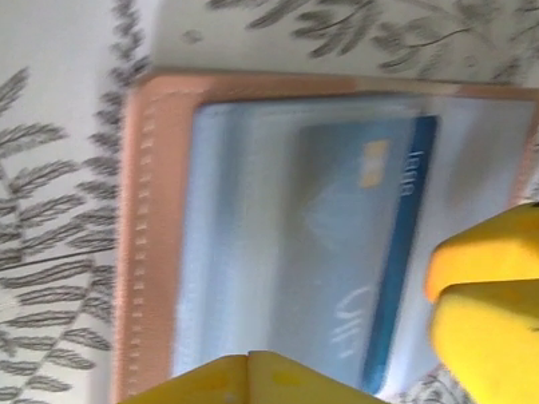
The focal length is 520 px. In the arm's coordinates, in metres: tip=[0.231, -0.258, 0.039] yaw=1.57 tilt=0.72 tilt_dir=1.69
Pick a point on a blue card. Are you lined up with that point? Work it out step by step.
Blue card: pixel (369, 229)
Where the gripper would land if lowered vertically: (190, 333)
Gap right in the image: about 0.053 m
Gap up in the image: about 0.008 m
Image right, in the arm's axes = (cos(yaw), sin(yaw)) = (cos(1.57), sin(1.57)) = (0.001, 1.000)
Image up, in the arm's axes = (-sin(yaw), cos(yaw)) = (-1.000, 0.001)
Move = gap right * image right + gap up * image up = 0.053 * (0.001, 1.000) + 0.008 * (-1.000, 0.001) = (-0.008, 0.053) m
Goal = tip + move = (0.231, -0.258) + (-0.008, 0.053) = (0.223, -0.205) m
Length of the move = sqrt((-0.008)^2 + 0.053^2) = 0.054 m
Lined up (within 0.02 m)? 0.054 >= 0.02, so no
